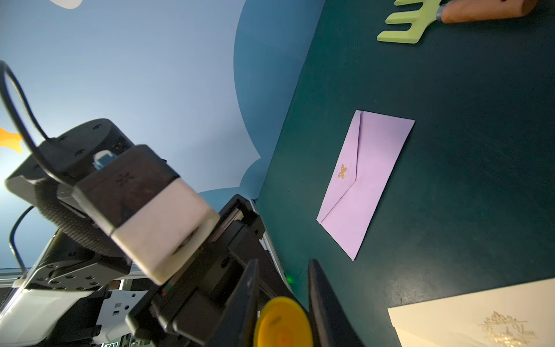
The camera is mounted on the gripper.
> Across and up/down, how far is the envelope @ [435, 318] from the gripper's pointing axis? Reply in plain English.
To center the envelope @ [435, 318] on the tool axis, the gripper moves 16.8 cm to the right and 15.2 cm down.
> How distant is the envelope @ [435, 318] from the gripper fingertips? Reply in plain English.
From the end effector fingertips to the envelope @ [435, 318] it is 23.4 cm.
